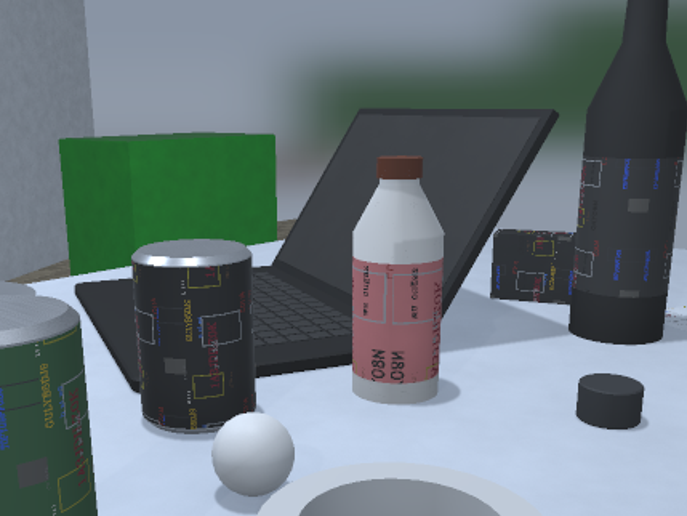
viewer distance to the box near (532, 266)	0.809 meters
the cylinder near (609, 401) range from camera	0.492 meters
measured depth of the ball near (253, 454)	0.383 meters
